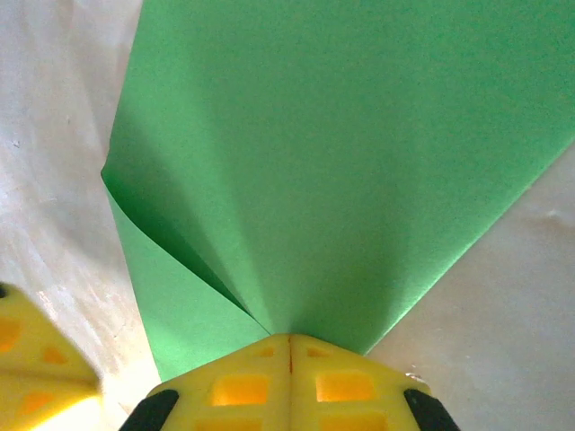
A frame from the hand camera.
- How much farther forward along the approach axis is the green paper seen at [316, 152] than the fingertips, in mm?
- About 5 mm
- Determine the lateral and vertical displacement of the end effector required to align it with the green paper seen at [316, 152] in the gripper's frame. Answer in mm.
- 6 mm right, 52 mm up
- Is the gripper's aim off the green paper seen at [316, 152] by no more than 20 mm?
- No
